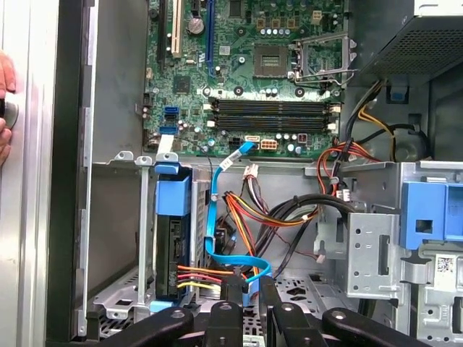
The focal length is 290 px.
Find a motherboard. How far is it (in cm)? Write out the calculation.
Position in the image: (241, 70)
Edge pixels: (146, 79), (344, 79)
Size in pixels = 344 - 146 = 198 px
Real size ~ 24.2 cm
Distance from the camera = focal length * real size / size in pixels = 290 * 24.2 / 198 = 35.4 cm
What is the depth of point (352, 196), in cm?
29.2
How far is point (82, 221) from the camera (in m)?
0.212
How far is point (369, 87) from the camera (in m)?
0.350
